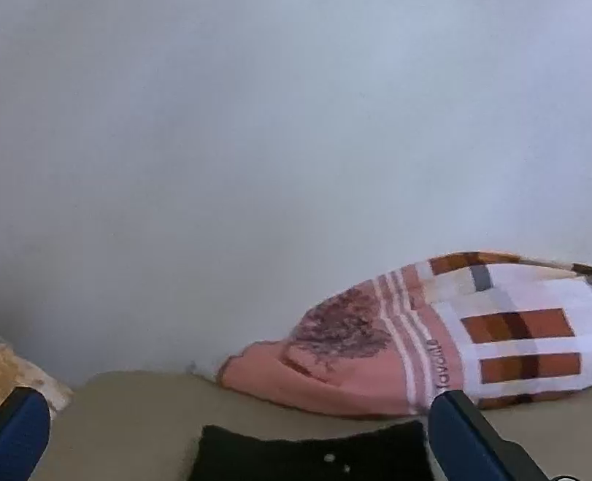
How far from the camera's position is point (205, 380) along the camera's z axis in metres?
0.69

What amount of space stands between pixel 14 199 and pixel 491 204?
2.869 ft

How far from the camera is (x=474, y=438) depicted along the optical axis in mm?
87

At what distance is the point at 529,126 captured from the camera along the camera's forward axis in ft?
2.17

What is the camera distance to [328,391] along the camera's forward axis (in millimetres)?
567

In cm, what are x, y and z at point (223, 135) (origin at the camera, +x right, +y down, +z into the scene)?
(-11.3, -16.9, 70.1)

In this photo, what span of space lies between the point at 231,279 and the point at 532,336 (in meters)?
0.49

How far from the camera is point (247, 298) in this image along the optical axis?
30.40 inches

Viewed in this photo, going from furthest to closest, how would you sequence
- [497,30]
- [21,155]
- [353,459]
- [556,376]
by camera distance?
[21,155] → [497,30] → [556,376] → [353,459]

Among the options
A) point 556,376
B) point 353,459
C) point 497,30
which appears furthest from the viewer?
point 497,30

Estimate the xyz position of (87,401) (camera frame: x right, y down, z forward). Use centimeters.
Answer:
(-32.7, 25.7, 62.4)

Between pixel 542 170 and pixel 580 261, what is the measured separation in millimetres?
188

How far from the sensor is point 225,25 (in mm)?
651

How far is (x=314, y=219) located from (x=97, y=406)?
45.7 cm

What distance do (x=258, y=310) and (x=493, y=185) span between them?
457 millimetres

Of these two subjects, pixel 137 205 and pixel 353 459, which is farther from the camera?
pixel 137 205

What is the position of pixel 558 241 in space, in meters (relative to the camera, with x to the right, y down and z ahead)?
(0.471, -0.002, 0.705)

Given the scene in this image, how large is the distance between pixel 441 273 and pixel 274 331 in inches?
12.04

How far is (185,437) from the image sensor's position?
545 mm

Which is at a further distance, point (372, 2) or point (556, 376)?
point (372, 2)

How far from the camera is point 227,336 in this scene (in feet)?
2.60

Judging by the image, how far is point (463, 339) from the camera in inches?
22.38

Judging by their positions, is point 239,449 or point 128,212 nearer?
point 239,449
